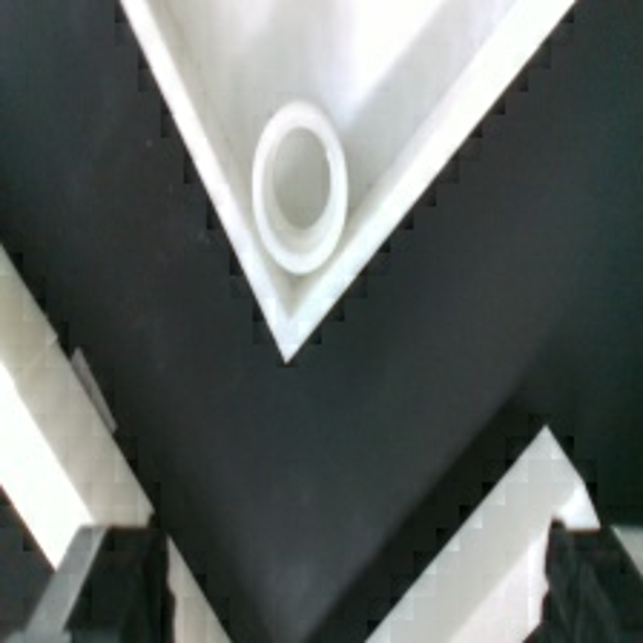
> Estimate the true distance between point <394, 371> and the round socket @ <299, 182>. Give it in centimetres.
6.2 cm.
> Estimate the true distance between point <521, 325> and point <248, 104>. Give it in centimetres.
12.6 cm.
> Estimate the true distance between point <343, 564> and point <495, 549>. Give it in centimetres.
6.8 cm.
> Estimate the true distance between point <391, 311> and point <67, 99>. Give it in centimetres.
13.6 cm.
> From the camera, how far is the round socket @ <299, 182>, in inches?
7.1 in.
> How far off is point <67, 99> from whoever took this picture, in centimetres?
17.3 cm.
